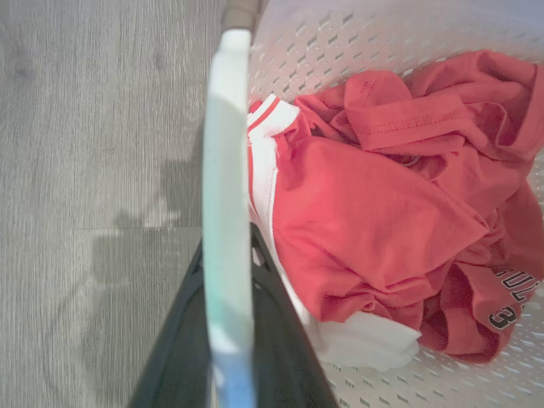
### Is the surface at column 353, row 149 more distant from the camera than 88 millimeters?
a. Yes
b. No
a.

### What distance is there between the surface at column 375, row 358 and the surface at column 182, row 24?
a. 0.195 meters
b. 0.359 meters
b.

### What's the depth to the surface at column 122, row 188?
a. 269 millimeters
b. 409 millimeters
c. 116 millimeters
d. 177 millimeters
a.

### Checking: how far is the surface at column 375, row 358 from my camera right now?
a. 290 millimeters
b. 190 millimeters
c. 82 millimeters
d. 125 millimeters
b.

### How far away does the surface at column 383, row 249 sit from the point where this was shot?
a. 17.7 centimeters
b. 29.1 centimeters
a.

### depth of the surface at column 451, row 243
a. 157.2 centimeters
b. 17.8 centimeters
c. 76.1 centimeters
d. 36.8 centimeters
b.

